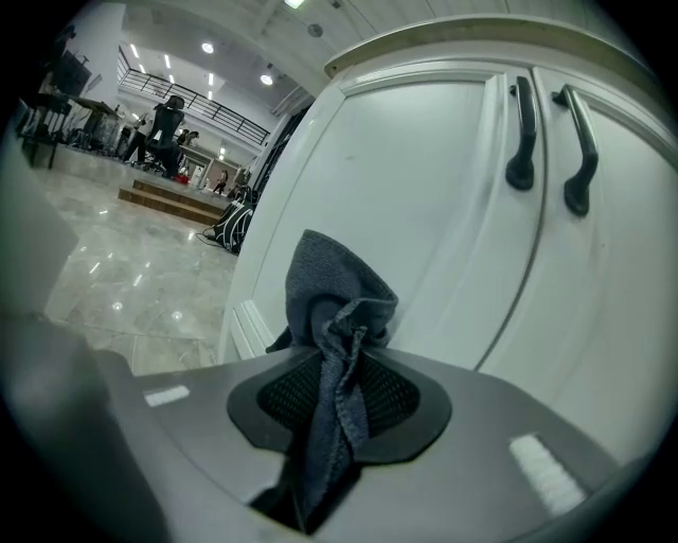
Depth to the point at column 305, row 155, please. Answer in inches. About 7.3in.
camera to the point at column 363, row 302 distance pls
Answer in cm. About 9.8cm.
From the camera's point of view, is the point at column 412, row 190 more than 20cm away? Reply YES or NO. NO.
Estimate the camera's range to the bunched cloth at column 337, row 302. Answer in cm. About 10.0cm.
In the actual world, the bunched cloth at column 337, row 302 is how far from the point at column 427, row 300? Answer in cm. About 5.4cm.
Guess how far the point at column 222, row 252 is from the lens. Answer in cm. About 94.2cm.
